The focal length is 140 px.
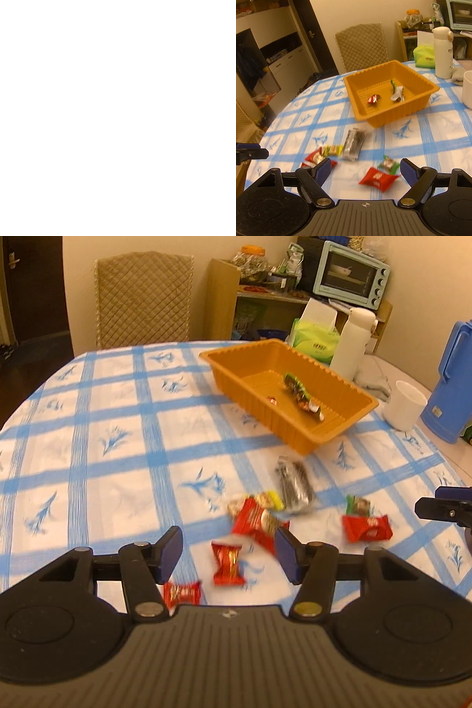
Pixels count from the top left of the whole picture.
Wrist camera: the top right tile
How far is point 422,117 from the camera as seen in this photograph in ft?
1.104

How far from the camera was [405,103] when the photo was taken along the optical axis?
30.2 centimetres

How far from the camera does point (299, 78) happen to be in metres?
2.790

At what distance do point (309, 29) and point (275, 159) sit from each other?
10.966 ft

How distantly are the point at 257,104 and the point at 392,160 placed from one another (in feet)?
8.429

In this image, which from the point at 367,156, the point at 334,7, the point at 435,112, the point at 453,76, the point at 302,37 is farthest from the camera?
the point at 302,37

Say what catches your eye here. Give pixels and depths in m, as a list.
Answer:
- green tissue pack [424, 57]: 0.499 m
- red pillow pack [378, 178]: 0.229 m
- white flask [443, 53]: 0.373 m
- tray [381, 119]: 0.342 m

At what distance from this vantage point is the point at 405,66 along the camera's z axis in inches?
17.31

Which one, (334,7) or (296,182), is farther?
(334,7)

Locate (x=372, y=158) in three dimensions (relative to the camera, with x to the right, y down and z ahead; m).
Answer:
(0.040, 0.088, 0.301)

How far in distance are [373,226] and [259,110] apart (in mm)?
2688

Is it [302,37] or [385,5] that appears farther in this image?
[302,37]

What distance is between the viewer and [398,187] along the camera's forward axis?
231 mm

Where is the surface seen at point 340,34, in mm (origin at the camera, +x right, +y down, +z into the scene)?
(-133, -760, 1129)

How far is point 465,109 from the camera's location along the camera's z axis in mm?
300

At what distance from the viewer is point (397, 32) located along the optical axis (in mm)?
1183

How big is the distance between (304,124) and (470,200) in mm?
517

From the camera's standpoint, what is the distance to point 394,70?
0.516m
